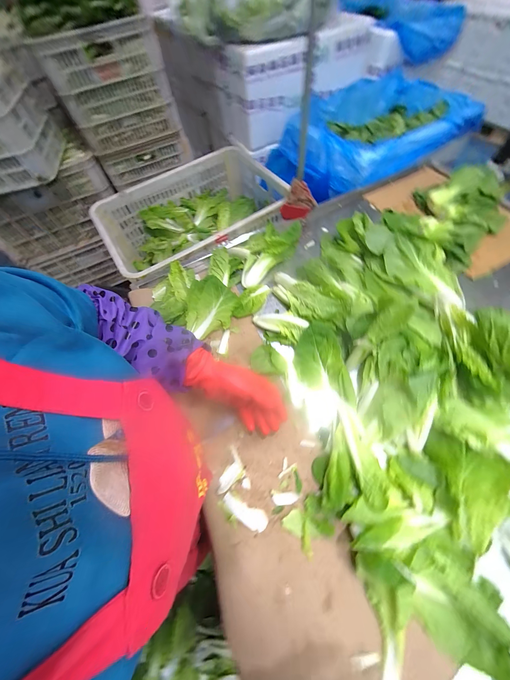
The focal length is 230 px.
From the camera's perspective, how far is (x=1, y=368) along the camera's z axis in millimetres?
160

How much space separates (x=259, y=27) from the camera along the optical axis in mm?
740

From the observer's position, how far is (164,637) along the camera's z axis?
67.7cm

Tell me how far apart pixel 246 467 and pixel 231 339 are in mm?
274

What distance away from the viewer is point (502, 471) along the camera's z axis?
340 millimetres

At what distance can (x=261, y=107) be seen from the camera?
93.0cm

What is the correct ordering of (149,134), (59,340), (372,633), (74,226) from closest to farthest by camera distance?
(59,340)
(372,633)
(149,134)
(74,226)

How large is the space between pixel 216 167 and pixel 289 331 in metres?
0.798

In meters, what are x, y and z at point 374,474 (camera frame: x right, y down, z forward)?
(0.191, 0.217, 0.367)

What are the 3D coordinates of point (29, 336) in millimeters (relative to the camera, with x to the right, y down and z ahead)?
(-175, -3, 178)

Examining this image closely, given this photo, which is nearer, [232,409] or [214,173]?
[232,409]

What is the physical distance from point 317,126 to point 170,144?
0.648 meters

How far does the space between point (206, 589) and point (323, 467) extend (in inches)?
26.15

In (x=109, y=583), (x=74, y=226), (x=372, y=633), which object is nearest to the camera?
(x=109, y=583)

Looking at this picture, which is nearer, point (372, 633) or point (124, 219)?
point (372, 633)

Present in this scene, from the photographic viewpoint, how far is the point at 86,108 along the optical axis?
0.814 meters

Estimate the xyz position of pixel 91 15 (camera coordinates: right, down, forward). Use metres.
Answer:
(-0.515, -1.024, 0.722)

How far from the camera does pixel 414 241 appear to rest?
501 millimetres

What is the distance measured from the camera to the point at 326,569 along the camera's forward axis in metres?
0.350

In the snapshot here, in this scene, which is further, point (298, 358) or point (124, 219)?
point (124, 219)

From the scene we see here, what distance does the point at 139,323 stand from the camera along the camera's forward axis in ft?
1.161

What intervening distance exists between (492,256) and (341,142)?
0.599 metres

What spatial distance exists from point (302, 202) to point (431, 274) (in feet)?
1.326
